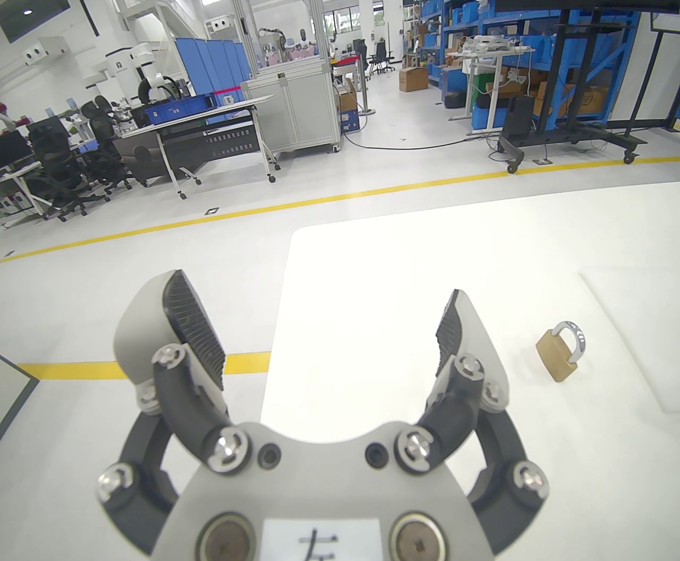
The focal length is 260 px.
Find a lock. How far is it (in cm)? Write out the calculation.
Position in the image: (558, 354)
Edges: (550, 329), (576, 368)
Size in the image = √((576 − 550)² + (368 − 329)²) = 47 px
Physical size ≈ 4.2 cm
Depth = focal length × physical size / size in the image = 260 × 4.2 / 47 = 23.2 cm
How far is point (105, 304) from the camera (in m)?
1.65
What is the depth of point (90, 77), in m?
2.97
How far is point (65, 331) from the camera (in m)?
1.53
